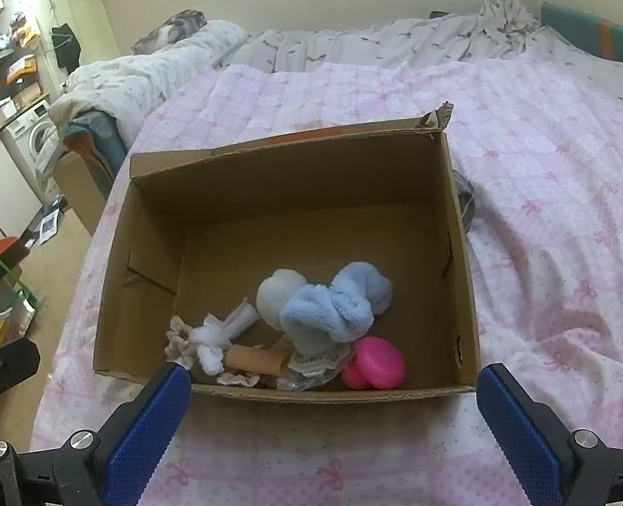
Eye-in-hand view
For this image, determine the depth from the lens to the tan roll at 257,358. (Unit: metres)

0.271 metres.

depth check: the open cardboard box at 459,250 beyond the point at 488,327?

Nope.

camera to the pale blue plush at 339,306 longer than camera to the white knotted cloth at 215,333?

Nope.

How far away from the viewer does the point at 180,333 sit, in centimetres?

30.8 centimetres.

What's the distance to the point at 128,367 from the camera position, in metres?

0.267 metres.

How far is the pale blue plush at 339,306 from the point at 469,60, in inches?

40.8 inches.

